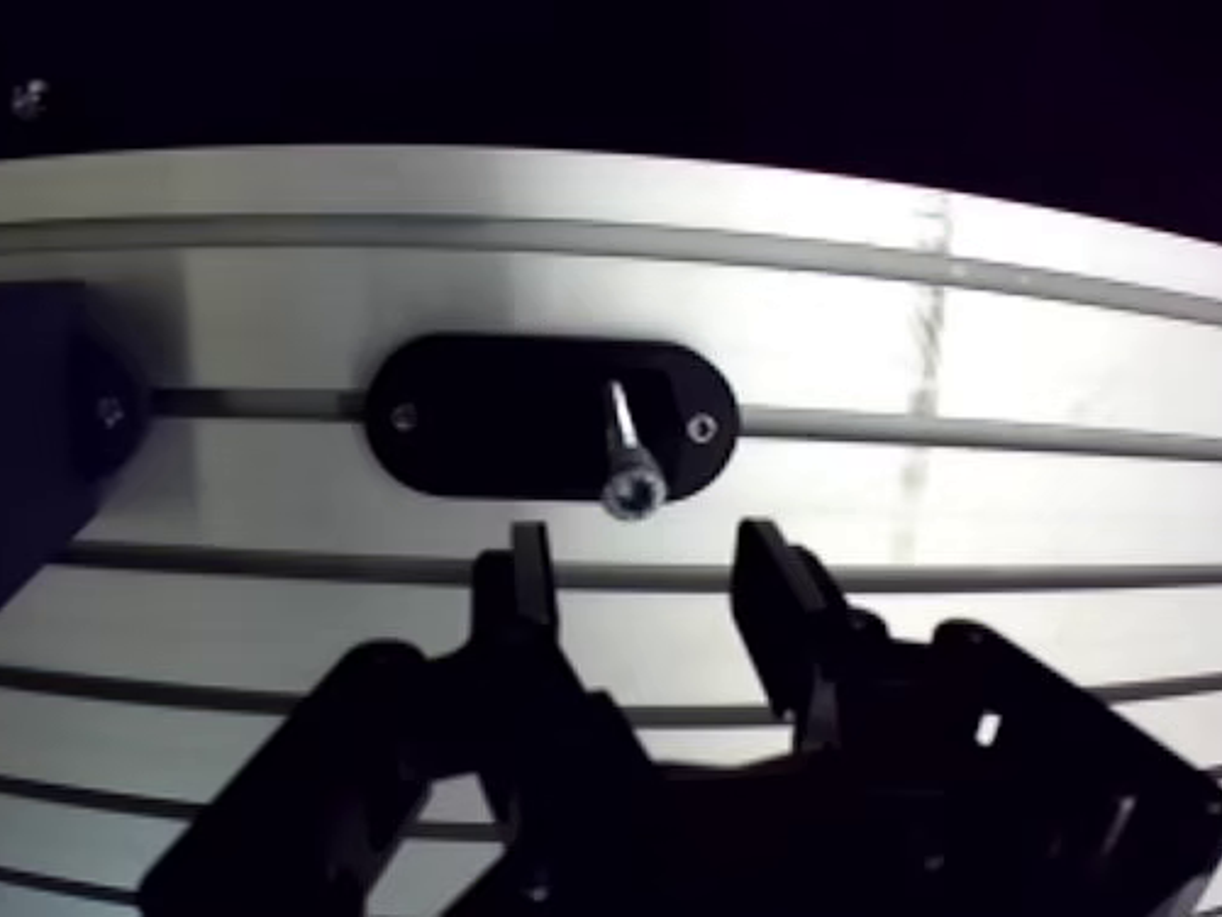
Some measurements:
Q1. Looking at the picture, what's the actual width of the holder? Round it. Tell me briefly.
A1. Somewhere near 2 inches.

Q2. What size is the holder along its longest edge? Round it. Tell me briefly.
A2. Roughly 4 inches at its longest.

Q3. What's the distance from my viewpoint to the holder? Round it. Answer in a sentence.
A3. That's 10 inches.

